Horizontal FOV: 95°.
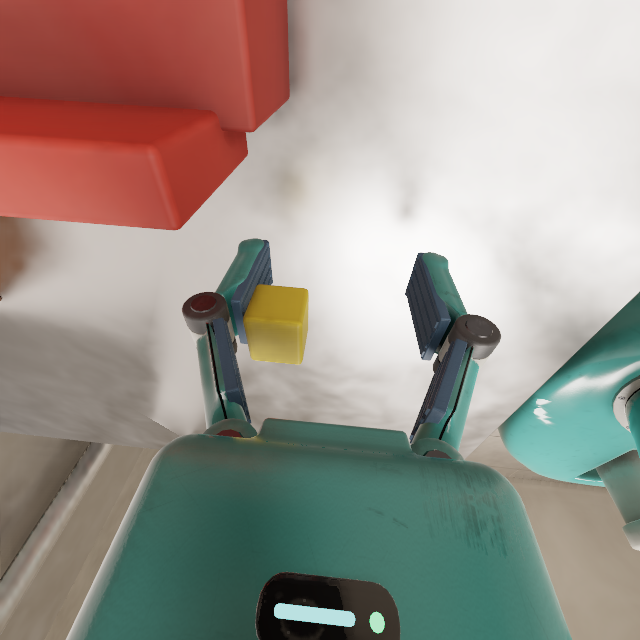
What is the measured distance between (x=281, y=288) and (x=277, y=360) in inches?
1.16

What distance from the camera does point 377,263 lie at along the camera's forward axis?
177mm

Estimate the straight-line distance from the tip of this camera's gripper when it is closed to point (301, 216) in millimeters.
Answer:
50

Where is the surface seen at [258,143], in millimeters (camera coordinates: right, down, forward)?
(-29, -84, 137)

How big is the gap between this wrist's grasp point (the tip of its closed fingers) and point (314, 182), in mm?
54

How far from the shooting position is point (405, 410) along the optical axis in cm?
29.4

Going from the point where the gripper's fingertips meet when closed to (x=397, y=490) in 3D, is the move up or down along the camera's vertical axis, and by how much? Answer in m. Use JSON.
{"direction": "down", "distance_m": 0.048}

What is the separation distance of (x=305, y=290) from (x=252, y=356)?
35 mm

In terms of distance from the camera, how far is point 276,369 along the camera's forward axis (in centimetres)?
26.5

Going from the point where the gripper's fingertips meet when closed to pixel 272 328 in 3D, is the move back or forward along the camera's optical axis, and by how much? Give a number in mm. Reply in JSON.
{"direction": "back", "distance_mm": 29}

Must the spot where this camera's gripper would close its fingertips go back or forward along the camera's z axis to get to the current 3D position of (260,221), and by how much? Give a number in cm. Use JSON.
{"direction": "forward", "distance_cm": 3.0}

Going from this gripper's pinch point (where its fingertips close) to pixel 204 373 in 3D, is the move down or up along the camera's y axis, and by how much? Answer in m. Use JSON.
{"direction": "down", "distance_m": 0.036}

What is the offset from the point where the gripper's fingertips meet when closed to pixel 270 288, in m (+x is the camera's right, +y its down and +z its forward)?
(-0.029, 0.006, -0.018)

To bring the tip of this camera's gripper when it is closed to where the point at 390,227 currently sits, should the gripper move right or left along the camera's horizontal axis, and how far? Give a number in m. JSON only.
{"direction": "right", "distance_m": 0.030}

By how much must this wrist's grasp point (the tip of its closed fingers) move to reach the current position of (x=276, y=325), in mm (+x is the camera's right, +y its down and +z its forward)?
(-25, 21, -30)

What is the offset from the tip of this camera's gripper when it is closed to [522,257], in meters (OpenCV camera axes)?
(0.106, -0.017, 0.031)

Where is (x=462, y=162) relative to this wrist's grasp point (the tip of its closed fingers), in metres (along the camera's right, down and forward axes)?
(0.057, -0.054, 0.000)

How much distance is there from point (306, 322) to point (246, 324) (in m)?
0.026

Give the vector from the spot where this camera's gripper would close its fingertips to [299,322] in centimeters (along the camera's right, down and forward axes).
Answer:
(-1.7, 2.0, -3.1)

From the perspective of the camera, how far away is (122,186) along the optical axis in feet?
0.197
